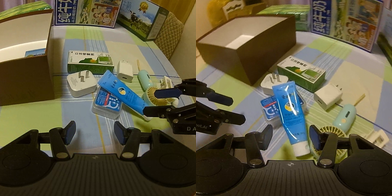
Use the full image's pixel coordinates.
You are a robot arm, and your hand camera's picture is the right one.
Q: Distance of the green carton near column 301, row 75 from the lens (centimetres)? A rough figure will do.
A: 27 centimetres
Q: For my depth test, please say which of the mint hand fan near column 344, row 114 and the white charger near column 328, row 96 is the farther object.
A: the white charger
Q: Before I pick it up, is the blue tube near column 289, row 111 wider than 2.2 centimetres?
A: yes
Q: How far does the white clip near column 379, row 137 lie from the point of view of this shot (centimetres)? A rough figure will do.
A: 17 centimetres
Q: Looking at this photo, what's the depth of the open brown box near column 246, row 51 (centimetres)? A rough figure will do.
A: 24 centimetres
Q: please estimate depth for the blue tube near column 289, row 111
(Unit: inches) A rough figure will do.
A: 8 inches
